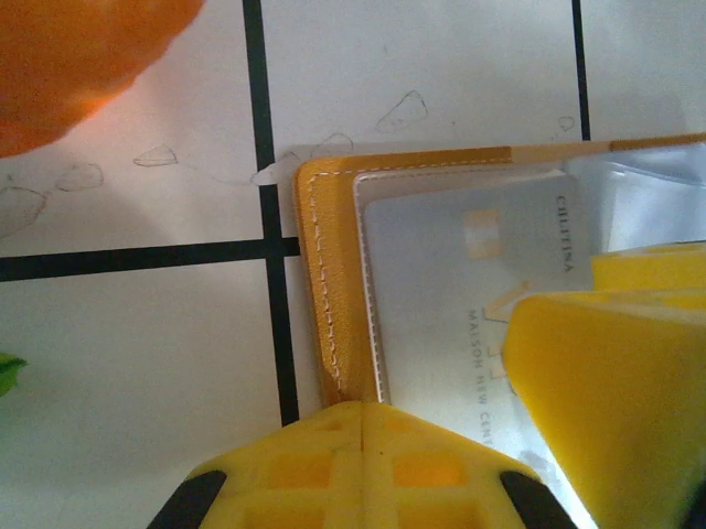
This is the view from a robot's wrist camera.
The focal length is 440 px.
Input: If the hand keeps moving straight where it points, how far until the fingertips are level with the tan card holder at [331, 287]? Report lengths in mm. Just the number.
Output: 8
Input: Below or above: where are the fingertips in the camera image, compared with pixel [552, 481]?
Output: above
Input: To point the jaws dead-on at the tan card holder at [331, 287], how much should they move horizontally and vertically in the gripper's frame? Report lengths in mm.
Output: 5 left / 29 up
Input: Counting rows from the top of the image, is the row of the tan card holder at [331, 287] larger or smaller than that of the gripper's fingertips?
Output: smaller
